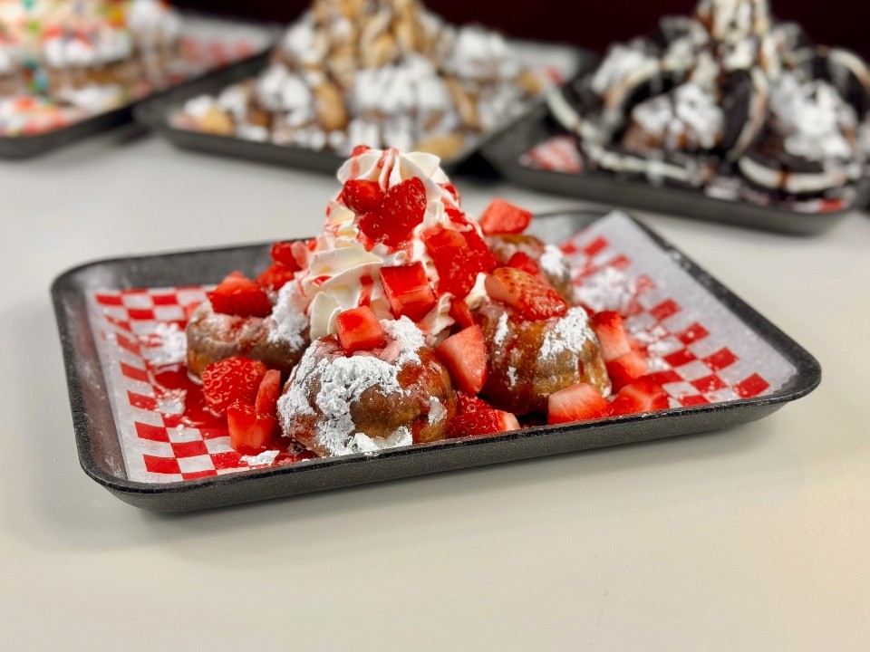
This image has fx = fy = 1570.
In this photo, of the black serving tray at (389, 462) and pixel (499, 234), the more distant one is pixel (499, 234).
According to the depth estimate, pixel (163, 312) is 20.8 in from the camera.
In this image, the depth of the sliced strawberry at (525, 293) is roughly 18.4 in.
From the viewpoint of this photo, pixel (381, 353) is 17.2 in away.
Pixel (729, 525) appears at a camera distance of 16.9 in.
